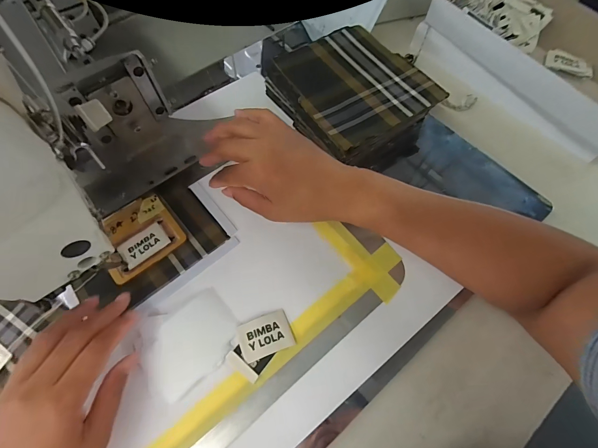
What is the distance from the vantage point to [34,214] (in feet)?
0.550

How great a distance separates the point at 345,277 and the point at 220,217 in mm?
153

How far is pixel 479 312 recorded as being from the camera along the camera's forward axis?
12.27 inches

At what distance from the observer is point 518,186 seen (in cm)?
36.4

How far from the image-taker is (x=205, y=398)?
0.868 feet

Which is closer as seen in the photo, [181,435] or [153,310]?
[181,435]

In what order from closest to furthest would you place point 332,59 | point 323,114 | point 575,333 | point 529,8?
point 575,333
point 323,114
point 332,59
point 529,8

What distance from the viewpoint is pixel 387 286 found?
30.9cm

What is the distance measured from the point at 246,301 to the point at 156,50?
0.430 meters

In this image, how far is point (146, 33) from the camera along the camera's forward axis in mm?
485

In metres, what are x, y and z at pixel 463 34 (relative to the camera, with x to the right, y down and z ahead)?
(0.237, -0.273, 0.438)

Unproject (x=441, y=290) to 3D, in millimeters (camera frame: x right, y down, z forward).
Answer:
(142, 66, 303)

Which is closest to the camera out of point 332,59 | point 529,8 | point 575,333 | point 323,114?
point 575,333

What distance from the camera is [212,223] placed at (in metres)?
0.340

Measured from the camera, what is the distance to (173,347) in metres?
0.278

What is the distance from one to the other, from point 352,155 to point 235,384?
26.1 cm

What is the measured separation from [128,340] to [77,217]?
149 millimetres

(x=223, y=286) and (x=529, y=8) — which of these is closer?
(x=223, y=286)

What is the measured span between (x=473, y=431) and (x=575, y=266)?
0.166 m

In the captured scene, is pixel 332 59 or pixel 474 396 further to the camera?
pixel 332 59

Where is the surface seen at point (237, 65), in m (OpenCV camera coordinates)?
(-0.101, -0.259, 0.497)

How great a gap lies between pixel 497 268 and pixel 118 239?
37.3 cm

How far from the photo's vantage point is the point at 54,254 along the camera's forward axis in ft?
0.668
